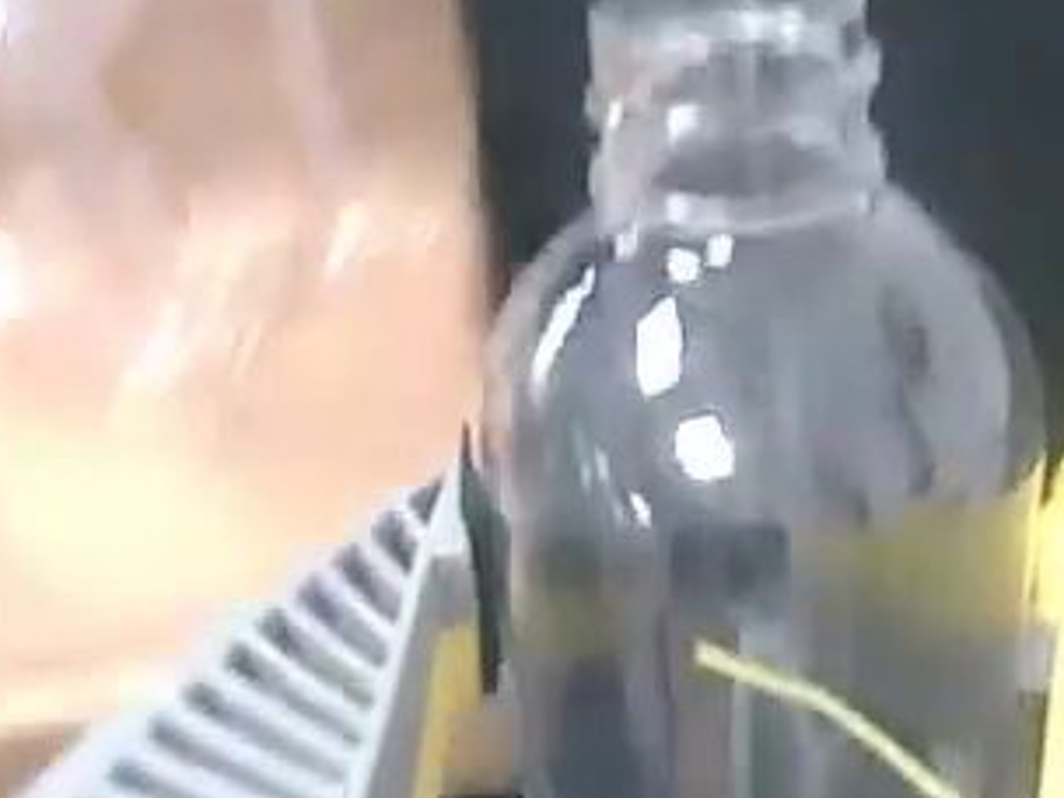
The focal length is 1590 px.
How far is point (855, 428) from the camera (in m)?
0.107
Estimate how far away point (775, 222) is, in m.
0.109
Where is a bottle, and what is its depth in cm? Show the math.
Pixel: (761, 446)
Opposite edges: (509, 528), (1027, 528)
Apparent size = 1027 - 509 = 518 px
Real size ≈ 3.7 cm
Distance = focal length * real size / apparent size = 1590 * 3.7 / 518 = 11.4 cm
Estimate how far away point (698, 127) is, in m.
0.107
